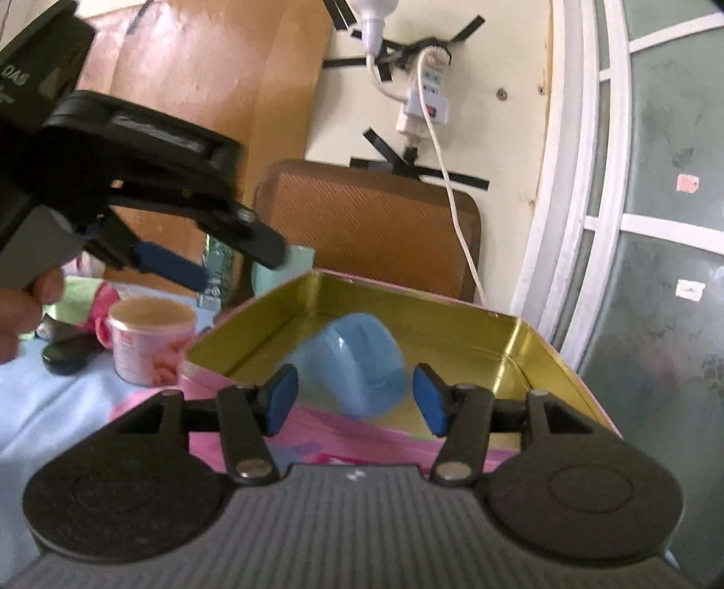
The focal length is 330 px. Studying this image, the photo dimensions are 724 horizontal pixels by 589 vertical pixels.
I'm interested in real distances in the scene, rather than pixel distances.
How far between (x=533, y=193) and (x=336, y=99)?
38.1cm

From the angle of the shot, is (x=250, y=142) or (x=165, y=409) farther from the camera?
(x=250, y=142)

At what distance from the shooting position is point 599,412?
7.74 inches

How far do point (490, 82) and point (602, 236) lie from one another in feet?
1.08

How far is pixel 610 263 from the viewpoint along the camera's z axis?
348 millimetres

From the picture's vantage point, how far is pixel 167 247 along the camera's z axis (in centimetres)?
52.9

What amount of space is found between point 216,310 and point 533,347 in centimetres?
44.3

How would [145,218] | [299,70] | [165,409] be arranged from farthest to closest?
[145,218] > [299,70] > [165,409]

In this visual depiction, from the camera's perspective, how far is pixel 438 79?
1.448 ft

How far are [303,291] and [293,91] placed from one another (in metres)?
0.31

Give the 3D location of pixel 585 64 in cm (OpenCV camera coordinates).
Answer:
(42.9, -41.3, 40.0)

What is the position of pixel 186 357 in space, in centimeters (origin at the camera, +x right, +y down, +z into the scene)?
(-10.5, 4.3, 19.3)

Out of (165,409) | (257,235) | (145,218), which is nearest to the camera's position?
(165,409)

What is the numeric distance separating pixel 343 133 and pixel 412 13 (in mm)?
272

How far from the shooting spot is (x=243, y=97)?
0.46 meters

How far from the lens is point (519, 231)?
1.797ft

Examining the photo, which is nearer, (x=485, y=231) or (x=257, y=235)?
(x=257, y=235)

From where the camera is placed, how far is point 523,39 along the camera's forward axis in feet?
1.48

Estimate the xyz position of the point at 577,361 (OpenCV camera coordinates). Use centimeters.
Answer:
(31.1, 10.0, 38.3)

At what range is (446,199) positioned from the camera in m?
0.51

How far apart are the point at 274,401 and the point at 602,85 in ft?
2.16

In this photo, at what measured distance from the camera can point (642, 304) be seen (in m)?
0.29
